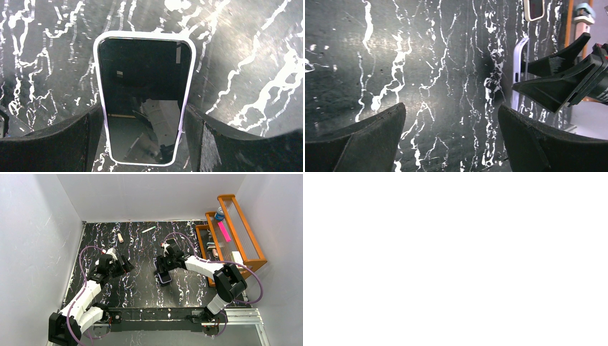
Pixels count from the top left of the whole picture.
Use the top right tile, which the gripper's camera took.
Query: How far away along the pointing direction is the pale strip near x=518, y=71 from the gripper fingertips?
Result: I'd say 4.3 in.
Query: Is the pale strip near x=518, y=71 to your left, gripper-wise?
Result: No.
